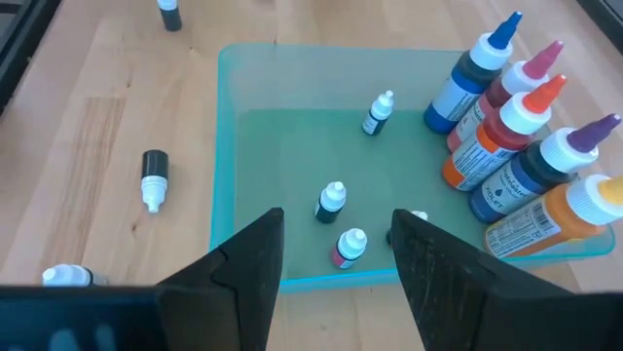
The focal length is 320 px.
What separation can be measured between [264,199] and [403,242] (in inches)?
6.66

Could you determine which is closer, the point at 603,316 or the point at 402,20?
the point at 603,316

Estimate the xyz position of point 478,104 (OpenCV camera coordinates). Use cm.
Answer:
(13.9, -5.8, 25.9)

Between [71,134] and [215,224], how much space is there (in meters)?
0.182

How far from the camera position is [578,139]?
190 millimetres

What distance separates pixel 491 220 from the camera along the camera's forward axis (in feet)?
0.859

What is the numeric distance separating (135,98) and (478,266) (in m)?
0.310

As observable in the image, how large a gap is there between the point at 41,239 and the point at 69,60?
0.183m

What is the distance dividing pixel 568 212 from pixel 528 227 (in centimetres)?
2.9

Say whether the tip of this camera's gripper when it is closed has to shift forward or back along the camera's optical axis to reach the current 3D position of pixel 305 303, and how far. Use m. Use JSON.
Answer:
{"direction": "forward", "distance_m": 0.111}

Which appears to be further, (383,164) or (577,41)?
(577,41)

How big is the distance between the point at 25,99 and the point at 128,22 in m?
0.130

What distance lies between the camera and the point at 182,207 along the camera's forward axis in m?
0.242

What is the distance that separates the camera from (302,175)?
0.271 metres

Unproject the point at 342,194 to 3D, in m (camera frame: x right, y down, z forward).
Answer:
(0.022, 0.014, 0.222)

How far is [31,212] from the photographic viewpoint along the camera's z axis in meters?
0.225

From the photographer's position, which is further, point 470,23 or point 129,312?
point 470,23

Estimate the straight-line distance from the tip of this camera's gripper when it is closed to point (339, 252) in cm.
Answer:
11.4

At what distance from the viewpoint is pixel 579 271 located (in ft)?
0.852

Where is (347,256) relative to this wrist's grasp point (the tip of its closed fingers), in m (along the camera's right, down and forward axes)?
(0.014, 0.036, 0.103)

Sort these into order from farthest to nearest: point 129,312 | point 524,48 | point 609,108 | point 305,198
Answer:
point 524,48 → point 609,108 → point 305,198 → point 129,312

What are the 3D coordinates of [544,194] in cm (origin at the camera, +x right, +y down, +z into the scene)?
(15.6, 1.3, 20.7)

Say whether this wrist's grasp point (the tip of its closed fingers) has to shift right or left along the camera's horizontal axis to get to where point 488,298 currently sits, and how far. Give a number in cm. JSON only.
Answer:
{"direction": "right", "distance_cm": 2.3}

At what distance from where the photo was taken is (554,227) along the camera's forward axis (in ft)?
0.643

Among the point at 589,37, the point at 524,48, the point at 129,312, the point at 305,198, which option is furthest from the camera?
the point at 589,37

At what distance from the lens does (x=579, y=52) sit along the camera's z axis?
429 millimetres

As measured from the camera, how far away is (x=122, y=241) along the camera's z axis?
0.733 ft
